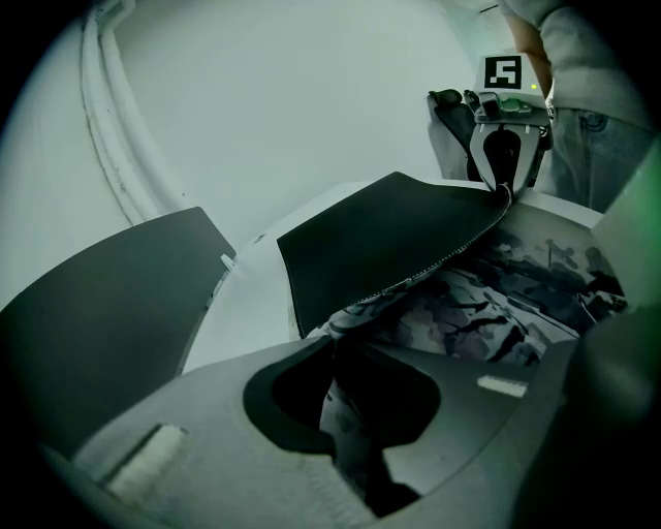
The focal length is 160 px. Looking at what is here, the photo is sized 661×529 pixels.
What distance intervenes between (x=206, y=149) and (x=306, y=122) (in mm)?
529

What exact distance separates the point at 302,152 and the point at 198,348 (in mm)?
891

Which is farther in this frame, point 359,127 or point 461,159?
point 461,159

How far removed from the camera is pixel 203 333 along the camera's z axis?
23.0 centimetres

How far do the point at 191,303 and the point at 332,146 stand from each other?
3.032 ft

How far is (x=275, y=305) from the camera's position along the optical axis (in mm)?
193

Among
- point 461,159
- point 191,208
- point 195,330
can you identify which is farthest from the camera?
point 461,159

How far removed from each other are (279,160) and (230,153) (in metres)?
0.250

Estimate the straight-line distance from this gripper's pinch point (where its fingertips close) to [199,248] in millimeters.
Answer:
485

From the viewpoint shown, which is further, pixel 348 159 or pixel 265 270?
pixel 348 159

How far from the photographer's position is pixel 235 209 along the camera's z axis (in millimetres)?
712

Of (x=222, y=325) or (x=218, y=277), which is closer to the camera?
(x=222, y=325)

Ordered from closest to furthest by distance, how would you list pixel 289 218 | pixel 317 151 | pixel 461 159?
pixel 289 218 → pixel 317 151 → pixel 461 159

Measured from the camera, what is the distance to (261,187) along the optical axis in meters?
0.715

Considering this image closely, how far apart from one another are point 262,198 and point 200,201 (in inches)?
13.07

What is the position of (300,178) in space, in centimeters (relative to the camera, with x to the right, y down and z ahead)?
(-17.2, -44.7, 76.0)

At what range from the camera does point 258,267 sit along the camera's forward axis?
0.346 metres

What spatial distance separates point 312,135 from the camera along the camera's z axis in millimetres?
688

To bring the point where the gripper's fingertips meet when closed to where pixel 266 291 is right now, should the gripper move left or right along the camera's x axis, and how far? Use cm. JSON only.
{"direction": "left", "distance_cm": 11.1}

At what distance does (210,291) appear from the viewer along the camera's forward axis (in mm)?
342

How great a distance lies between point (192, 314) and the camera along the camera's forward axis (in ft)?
0.837

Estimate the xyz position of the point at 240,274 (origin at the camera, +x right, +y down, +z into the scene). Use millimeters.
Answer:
(-247, 32, 381)

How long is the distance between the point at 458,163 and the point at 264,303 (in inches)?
70.99

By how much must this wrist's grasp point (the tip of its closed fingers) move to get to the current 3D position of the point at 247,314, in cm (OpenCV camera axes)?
(-13.3, 2.4, 9.6)

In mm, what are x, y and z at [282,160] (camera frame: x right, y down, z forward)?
(-256, -522, 695)

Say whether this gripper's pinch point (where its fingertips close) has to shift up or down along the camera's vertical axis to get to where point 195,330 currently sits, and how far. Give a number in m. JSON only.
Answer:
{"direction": "down", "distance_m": 0.086}

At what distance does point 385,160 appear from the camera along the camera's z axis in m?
0.870
